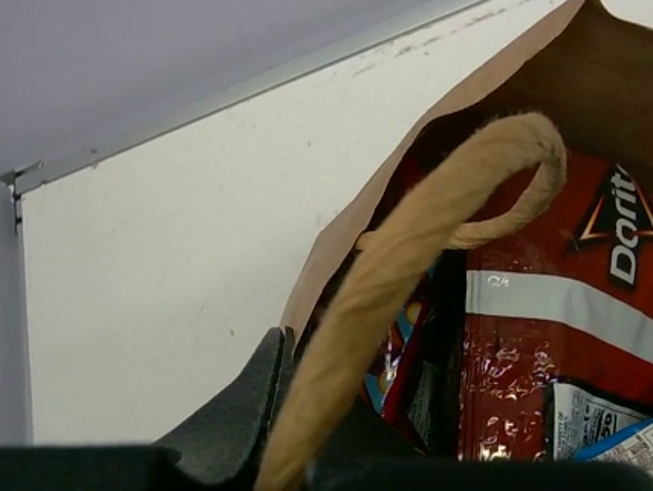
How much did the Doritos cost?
The photo doesn't show what was paid for the Doritos, so I can't tell.
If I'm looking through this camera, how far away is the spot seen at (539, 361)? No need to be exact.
18 centimetres
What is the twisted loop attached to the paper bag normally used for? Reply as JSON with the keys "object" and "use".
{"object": "twisted handle", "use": "carrying the bag by hand"}
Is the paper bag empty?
No, there are snack packages inside it.
